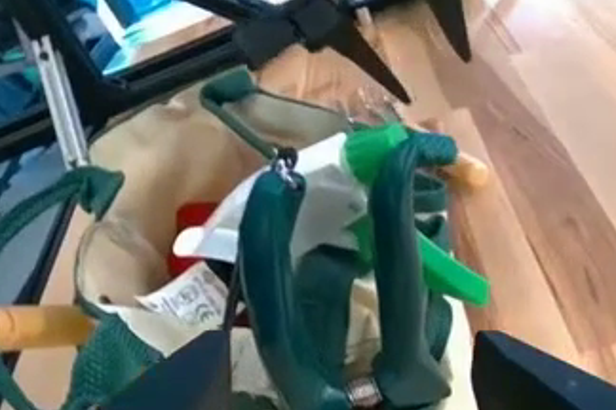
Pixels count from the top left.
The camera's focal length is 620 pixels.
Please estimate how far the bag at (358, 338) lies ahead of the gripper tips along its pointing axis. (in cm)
Roughly 7.6cm ahead of the tips.
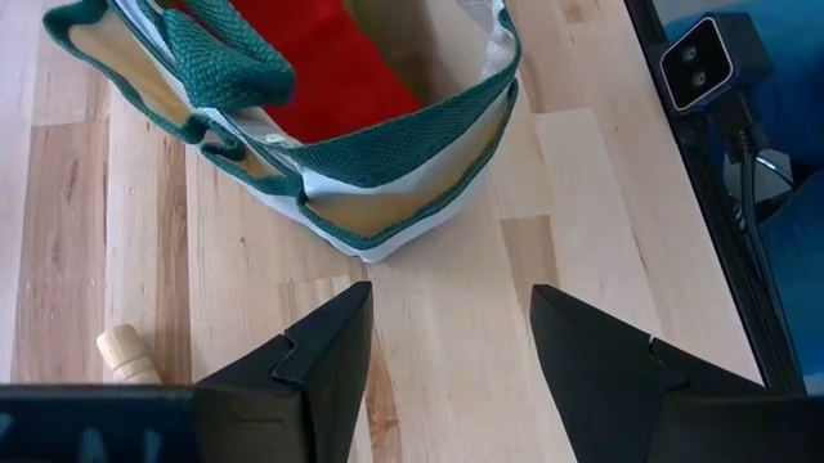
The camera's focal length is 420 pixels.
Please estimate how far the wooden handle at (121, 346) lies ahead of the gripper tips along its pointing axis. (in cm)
Roughly 8.2cm ahead of the tips.
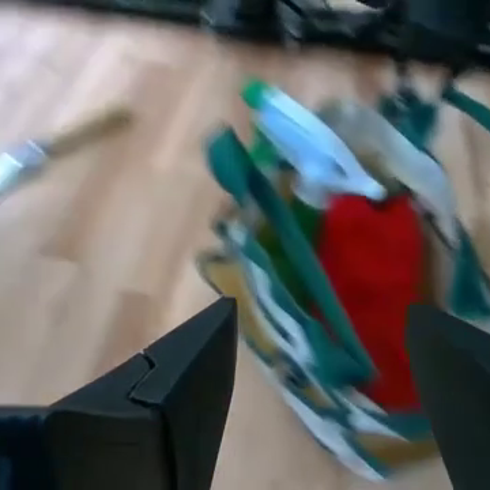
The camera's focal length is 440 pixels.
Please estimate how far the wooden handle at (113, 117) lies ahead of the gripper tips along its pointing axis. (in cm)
Roughly 40.4cm ahead of the tips.
